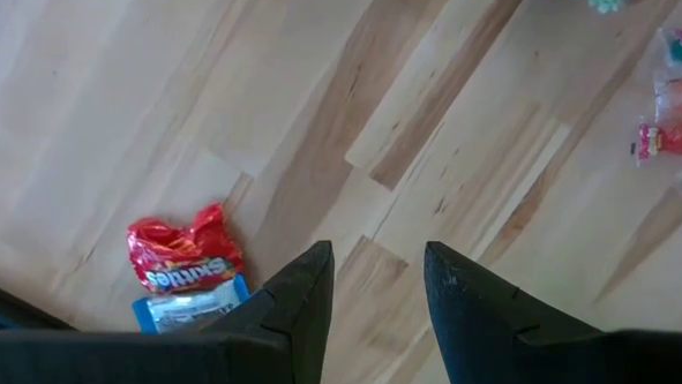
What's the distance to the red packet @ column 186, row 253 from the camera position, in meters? 0.258 meters
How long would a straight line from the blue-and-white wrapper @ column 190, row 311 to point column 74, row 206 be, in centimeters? 11.5 centimeters
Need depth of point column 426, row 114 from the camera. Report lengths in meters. 0.272 meters
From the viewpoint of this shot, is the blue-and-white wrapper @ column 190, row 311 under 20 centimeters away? no
